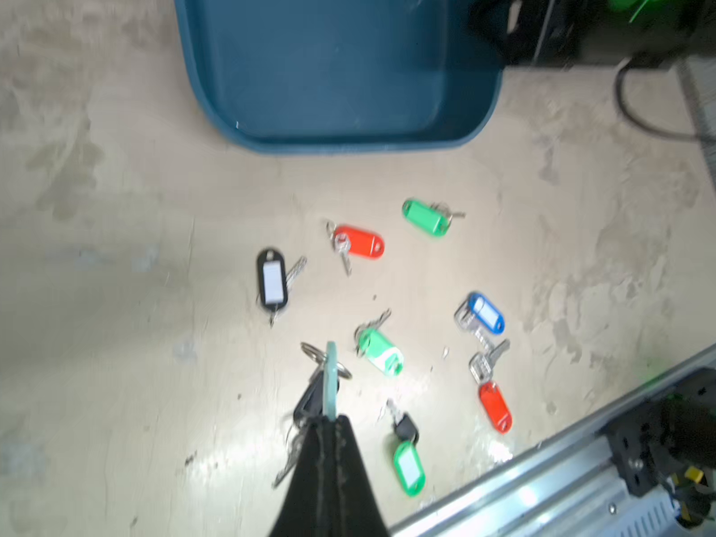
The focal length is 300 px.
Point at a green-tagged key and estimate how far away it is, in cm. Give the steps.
Location: (431, 217)
Opposite edges: (403, 204), (450, 225)
Size in pixels = √((450 − 403)² + (225 − 204)²) = 51 px
Real size ≈ 5.0 cm
Distance = focal length × real size / size in pixels = 300 × 5.0 / 51 = 29.4 cm
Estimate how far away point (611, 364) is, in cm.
34.2
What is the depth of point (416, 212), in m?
0.291
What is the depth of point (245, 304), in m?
0.239
